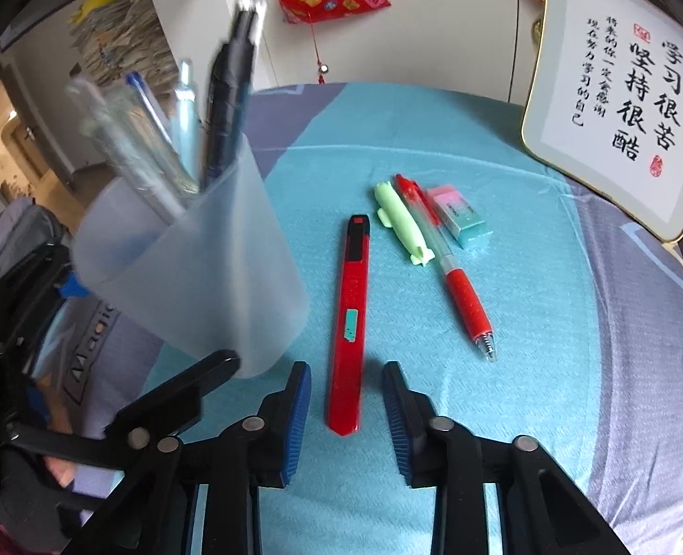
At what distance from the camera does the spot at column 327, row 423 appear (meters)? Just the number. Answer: 0.116
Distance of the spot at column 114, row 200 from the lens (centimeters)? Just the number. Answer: 8.9
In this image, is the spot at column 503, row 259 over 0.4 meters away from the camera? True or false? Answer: false
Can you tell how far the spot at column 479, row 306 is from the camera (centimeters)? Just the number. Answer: 12.6
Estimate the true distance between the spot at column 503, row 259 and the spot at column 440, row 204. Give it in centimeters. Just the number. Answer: 5.0
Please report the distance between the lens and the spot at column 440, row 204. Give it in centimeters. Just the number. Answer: 16.5
